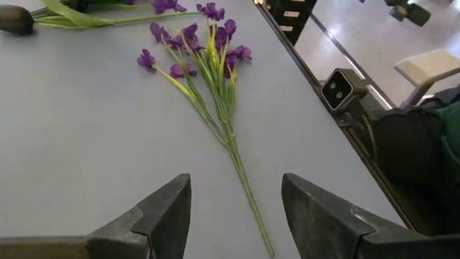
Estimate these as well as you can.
<question>Suppose a fan blew on the dark bud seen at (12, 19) from the side that faces the centre of the picture. Which way would it get pushed, left or right? Return JSON.</question>
<answer>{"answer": "left"}</answer>
<question>If the gripper moved sideways into the dark bud, which side of the gripper, right or left, would trail behind the contact, as the camera sees it? Return JSON.</question>
<answer>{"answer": "right"}</answer>
